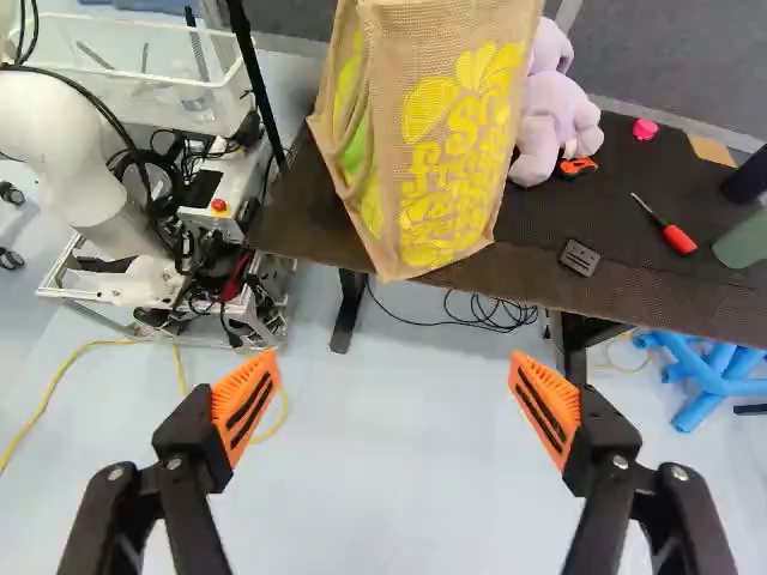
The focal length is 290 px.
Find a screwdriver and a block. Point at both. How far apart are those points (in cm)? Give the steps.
Screwdriver: at (677, 236), depth ≈ 52.5 cm
Block: at (580, 256), depth ≈ 50.0 cm
Gap in the image plane ≈ 20.9 cm
Depth gap = 52.5 − 50.0 = 2.5 cm
Total distance = √(gap in the image plane² + depth gap²) = √(20.9² + 2.5²) = 21.0 cm
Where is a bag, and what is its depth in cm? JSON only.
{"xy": [448, 156], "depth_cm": 29.2}
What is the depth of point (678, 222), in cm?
56.7
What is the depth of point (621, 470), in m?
0.102
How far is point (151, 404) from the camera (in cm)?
91.2
